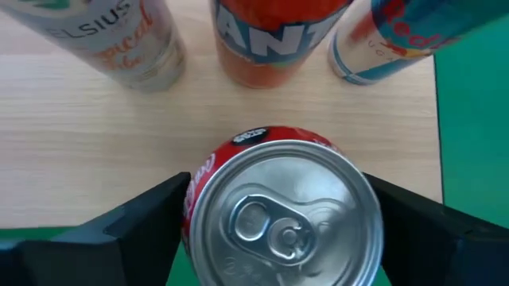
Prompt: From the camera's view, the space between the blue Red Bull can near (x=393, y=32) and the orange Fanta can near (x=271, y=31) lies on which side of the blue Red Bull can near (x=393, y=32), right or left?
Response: left

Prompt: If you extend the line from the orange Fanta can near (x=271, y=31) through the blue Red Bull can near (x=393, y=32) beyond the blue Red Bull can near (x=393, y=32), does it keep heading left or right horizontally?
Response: right

